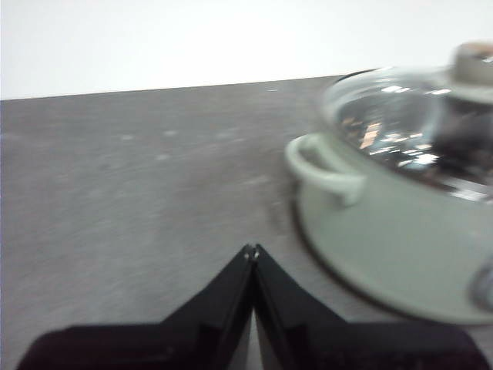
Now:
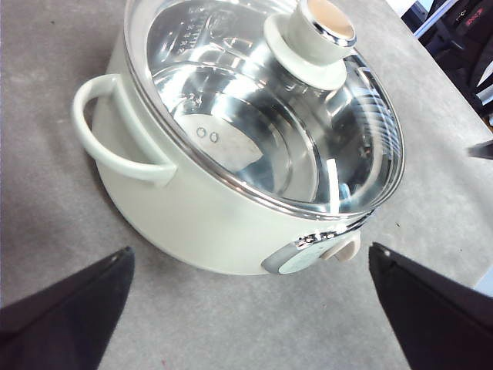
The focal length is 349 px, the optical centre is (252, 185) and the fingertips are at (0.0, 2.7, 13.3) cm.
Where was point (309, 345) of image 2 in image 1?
out of view
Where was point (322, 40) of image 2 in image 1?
[490, 65]
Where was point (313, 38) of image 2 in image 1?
[481, 67]
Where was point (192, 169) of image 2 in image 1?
[382, 179]
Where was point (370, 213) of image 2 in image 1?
out of view
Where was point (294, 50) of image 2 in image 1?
[468, 83]
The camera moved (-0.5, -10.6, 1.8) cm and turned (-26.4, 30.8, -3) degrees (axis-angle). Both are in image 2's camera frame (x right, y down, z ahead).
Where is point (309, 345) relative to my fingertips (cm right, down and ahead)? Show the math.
Match in image 1: out of view, so can't triangulate
Depth: about 32.8 cm
Right of the camera = (x - centre x) * depth / focal length = (309 - 252) * 32.8 / 349 = 5.4 cm
Down from the camera = (y - centre y) * depth / focal length = (345 - 185) * 32.8 / 349 = 15.0 cm
Offset = (right, down, depth) - fingertips = (5.4, 15.0, 32.8) - (0.0, 2.7, 13.3) = (5.4, 12.3, 19.5) cm
Between the fingers? no
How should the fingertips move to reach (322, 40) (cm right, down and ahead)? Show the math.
Match in image 1: (490, 65)
Lens distortion: small
Corrected for the turn = (490, 65) rotated by (26.4, -30.8, 3) degrees = (311, -102)
Disparity in y = -102 - 40 = -142 px
Pixels from centre = -102 - 185 = -287 px
Depth = (focal length * move down - pixels from centre * move ahead) / disparity = (349 * (-10.6) - (-287) * 1.8) / (-142) = (-3699.4 - (-516.6)) / (-142) = -3182.8 / (-142) = 22.4 cm
Right of the camera = (x - centre x) * depth / focal length = (322 - 252) * 22.4 / 349 = 4.5 cm
Down from the camera = (y - centre y) * depth / focal length = (40 - 185) * 22.4 / 349 = -9.3 cm
Offset = (right, down, depth) - fingertips = (4.5, -9.3, 22.4) - (0.0, 2.7, 13.3) = (4.5, -12.0, 9.1) cm
Between the fingers? no
